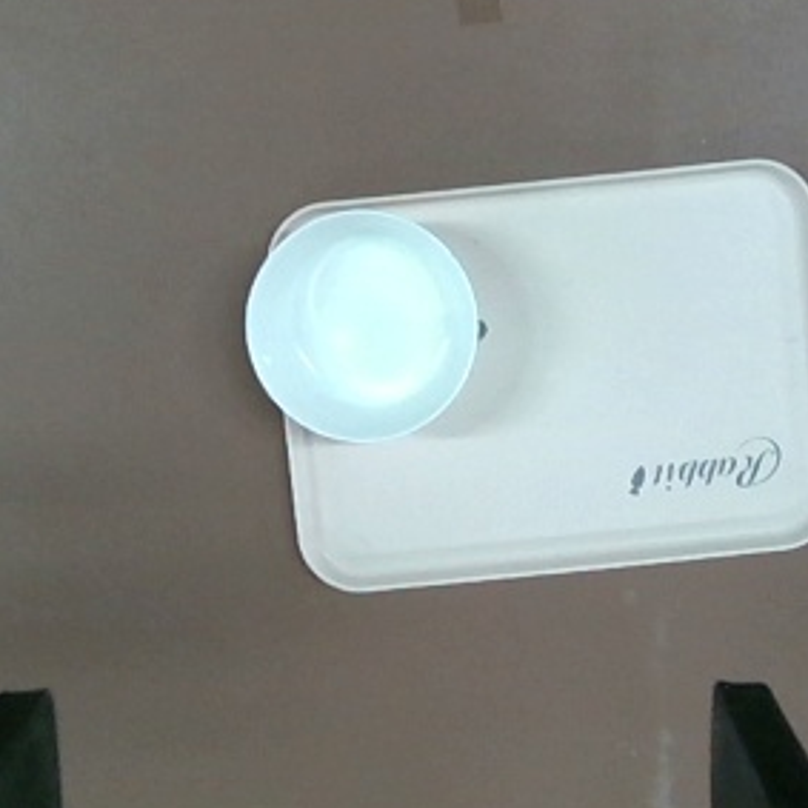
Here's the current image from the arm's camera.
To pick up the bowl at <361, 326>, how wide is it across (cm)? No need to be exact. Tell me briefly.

Somewhere near 12 cm.

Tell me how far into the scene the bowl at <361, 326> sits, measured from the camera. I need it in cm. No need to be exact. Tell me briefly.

Approximately 61 cm.

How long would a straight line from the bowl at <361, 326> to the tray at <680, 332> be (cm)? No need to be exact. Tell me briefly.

About 18 cm, straight-line.

